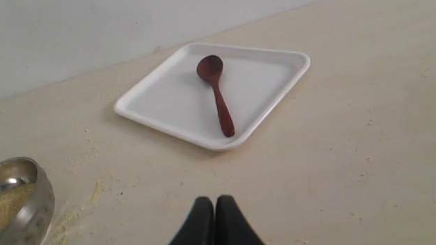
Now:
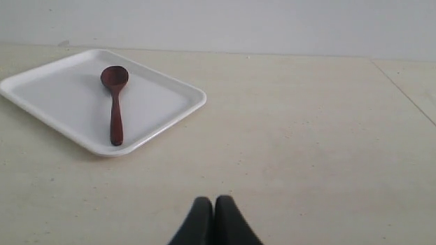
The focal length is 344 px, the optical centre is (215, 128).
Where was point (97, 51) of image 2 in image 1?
[187, 47]
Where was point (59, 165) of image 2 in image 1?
[184, 168]
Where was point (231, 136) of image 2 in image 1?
[351, 95]
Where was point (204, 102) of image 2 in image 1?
[309, 65]
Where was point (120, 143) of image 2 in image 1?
[233, 134]
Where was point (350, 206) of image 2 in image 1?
out of view
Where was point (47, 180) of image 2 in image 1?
[178, 186]
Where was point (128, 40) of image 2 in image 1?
[213, 25]
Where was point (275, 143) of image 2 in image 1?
[409, 87]
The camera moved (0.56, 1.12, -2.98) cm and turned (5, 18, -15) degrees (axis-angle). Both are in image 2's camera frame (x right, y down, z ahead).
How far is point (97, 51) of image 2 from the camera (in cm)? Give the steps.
Match in image 1: (187, 47)
Lens distortion: small
Corrected for the turn = (187, 47) rotated by (-5, -18, 15) degrees = (94, 54)
Shift in x = 94 - 97 = -3 px, too small to triangulate
Depth by eye ≈ 61.4 cm
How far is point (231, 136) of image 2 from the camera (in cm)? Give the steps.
Match in image 1: (351, 95)
Lens distortion: small
Corrected for the turn = (351, 95) rotated by (-5, -18, 15) degrees = (237, 146)
Shift in y = 146 - 136 = 10 px
Pixels from centre = 146 - 128 = 18 px
Depth = (focal length × move down - pixels from centre × move ahead) / shift = (344 × 1.12 - 18 × (-2.98)) / 10 = (385.28 - (-53.64)) / 10 = 438.92 / 10 = 43.9 cm
